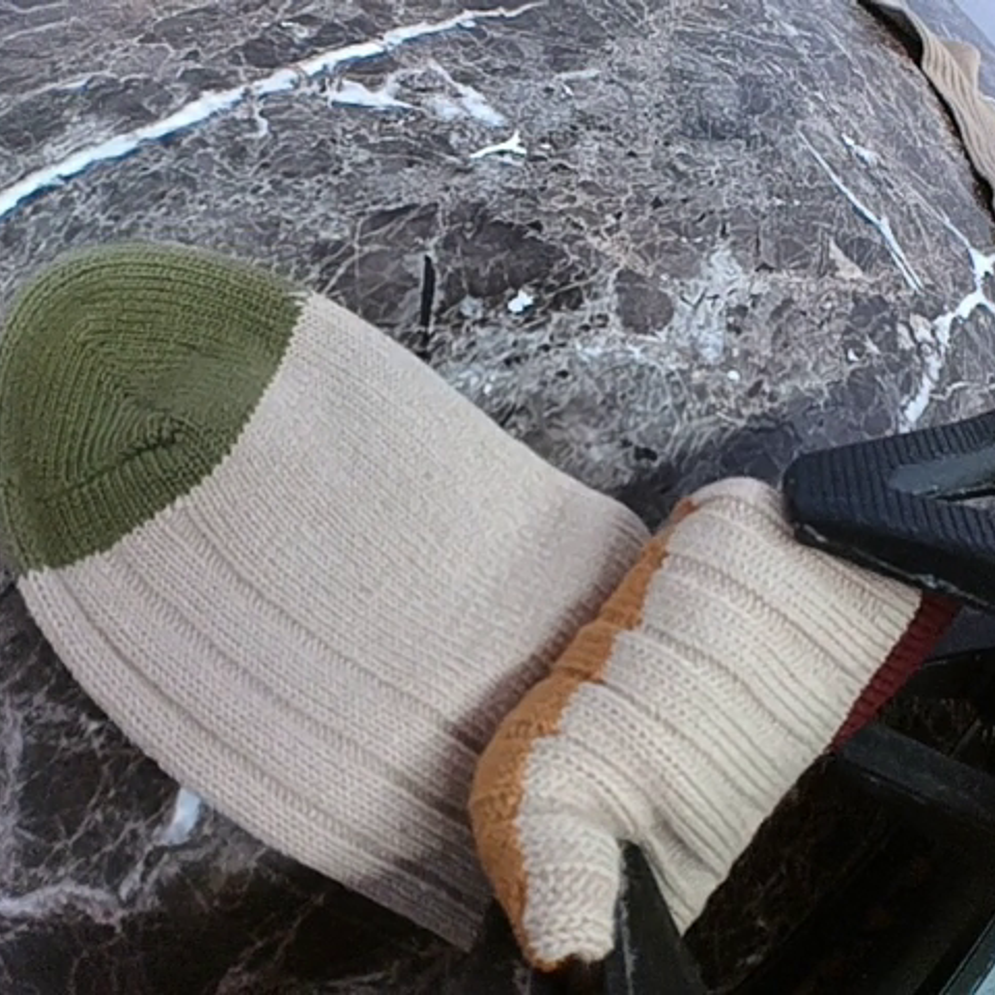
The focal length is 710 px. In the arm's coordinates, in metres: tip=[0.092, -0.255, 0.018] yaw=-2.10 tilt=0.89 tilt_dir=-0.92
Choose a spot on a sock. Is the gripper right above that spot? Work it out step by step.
Sock: pixel (285, 554)
Spot straight below the gripper: (541, 867)
Error right in the image ≈ -0.043 m
Error up in the image ≈ 0.046 m
Image right, in the arm's axes = (cos(yaw), sin(yaw)) = (cos(-2.10), sin(-2.10)) = (-0.505, -0.863)
Image up, in the arm's axes = (-sin(yaw), cos(yaw)) = (0.863, -0.505)
Move = error right × image right + error up × image up = -0.043 × (-0.505, -0.863) + 0.046 × (0.863, -0.505) = (0.061, 0.014) m
Target = tip + move = (0.092, -0.255) + (0.061, 0.014) = (0.153, -0.241) m
Distance to move = √(0.061² + 0.014²) = 0.063 m
Lined up (within 0.02 m)? 0.063 ≥ 0.02, so no
